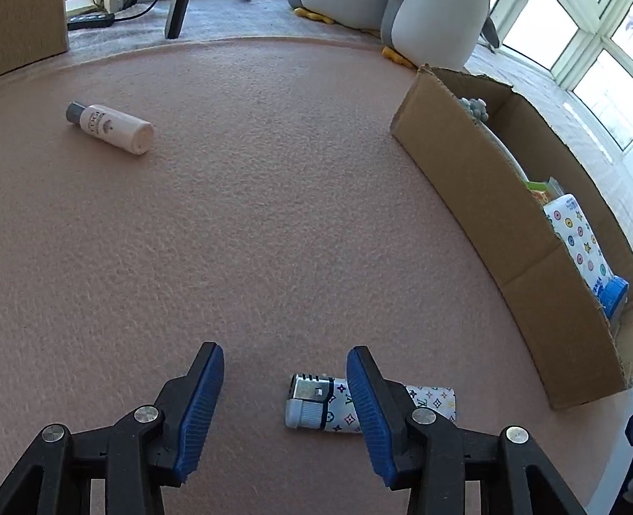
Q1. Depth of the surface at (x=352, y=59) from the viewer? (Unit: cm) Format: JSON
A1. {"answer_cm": 31.2}

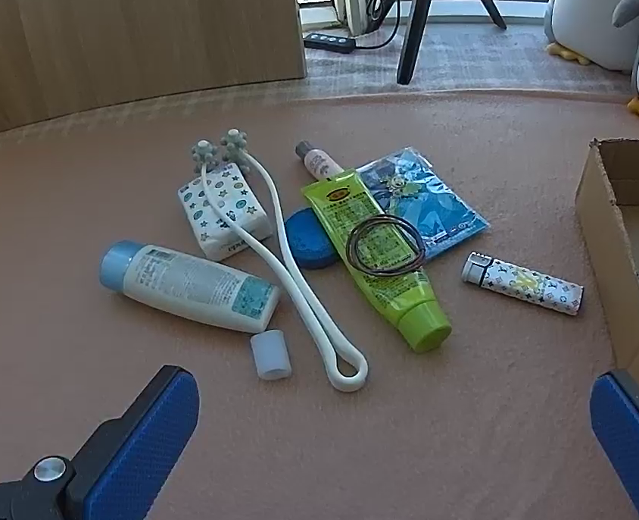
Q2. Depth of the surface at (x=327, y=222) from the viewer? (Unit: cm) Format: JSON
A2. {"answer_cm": 32.8}

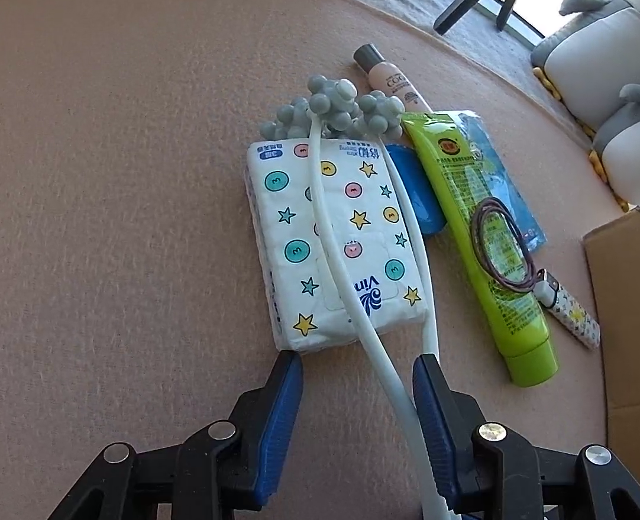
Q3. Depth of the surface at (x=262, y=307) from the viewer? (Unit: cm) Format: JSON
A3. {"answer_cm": 13.1}

